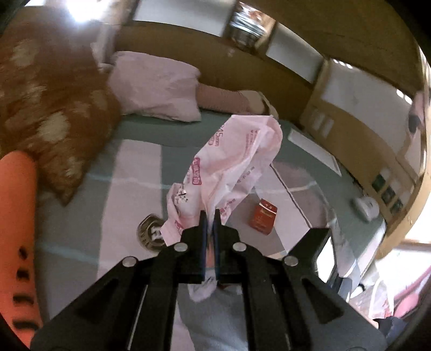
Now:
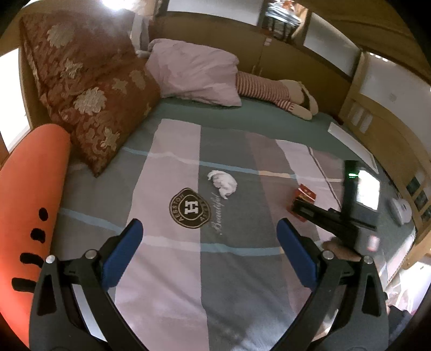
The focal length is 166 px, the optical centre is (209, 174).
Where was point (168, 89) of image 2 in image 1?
[129, 106]
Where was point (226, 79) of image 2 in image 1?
[186, 94]
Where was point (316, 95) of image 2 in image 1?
[276, 103]
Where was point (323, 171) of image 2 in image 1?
[284, 182]
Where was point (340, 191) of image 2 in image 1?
[302, 199]
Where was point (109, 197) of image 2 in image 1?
[79, 227]
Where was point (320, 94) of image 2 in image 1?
[281, 102]
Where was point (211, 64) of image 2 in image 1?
[172, 79]
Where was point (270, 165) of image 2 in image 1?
hidden
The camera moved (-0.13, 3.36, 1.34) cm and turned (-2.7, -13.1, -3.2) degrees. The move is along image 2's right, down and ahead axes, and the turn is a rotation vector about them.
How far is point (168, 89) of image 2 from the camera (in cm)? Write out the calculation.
Same point in image 1: (129, 106)
Lens distortion: too large to triangulate
Estimated depth ≈ 62.8 cm
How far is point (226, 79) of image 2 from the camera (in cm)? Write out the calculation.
Same point in image 1: (186, 94)
Lens distortion: too large to triangulate
Estimated depth ≈ 72.7 cm
